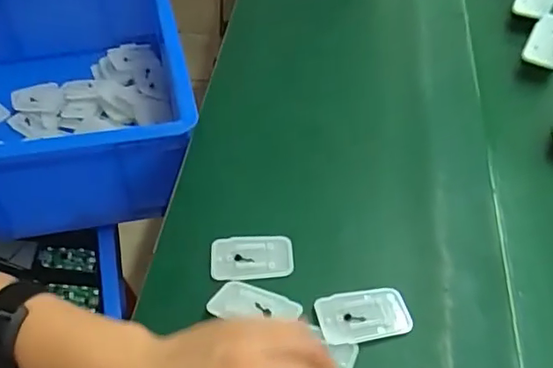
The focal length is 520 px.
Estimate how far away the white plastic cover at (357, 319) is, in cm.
41.3
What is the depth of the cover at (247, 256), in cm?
45.5
